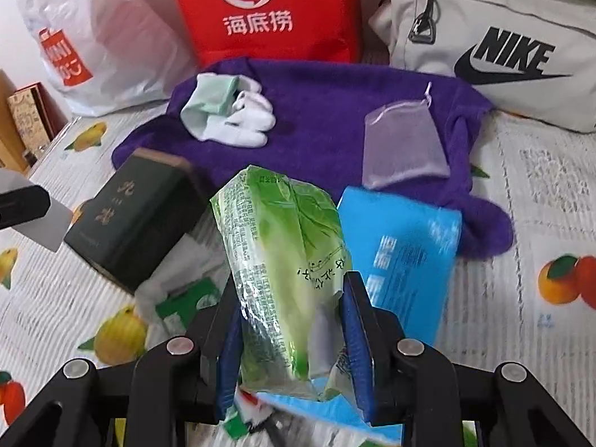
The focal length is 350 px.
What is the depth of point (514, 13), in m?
0.289
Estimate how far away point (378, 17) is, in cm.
39.8
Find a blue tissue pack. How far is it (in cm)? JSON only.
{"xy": [402, 242], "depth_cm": 20.8}
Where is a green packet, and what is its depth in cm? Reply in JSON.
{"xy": [289, 260], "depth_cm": 10.4}
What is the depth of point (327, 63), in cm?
41.1
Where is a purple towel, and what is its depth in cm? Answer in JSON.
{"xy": [321, 102], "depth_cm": 41.3}
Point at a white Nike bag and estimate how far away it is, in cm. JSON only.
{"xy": [547, 51], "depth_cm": 28.6}
